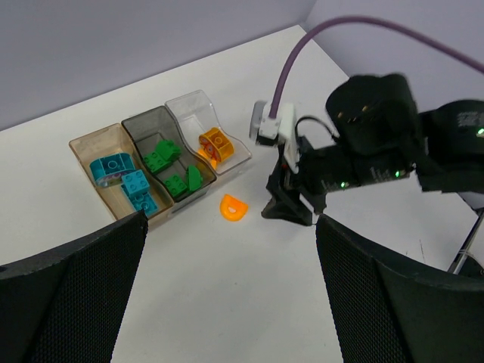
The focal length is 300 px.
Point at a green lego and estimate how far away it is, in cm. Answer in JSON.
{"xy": [193, 178], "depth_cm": 49.7}
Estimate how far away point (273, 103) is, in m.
0.329
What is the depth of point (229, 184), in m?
0.553
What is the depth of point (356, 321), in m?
0.096
